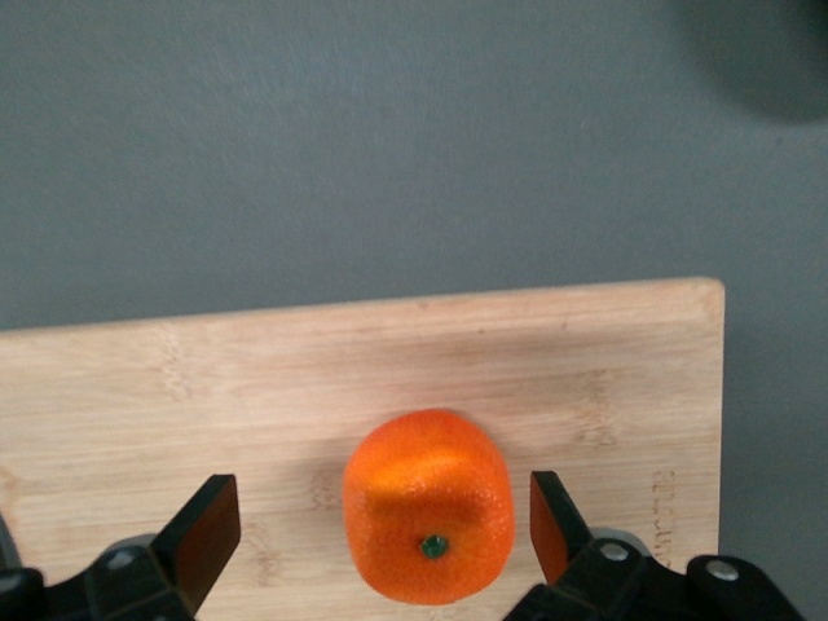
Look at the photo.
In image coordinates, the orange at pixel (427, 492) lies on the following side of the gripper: right.
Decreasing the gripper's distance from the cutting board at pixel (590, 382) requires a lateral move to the right.
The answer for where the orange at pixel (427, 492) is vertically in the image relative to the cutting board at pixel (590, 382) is down.
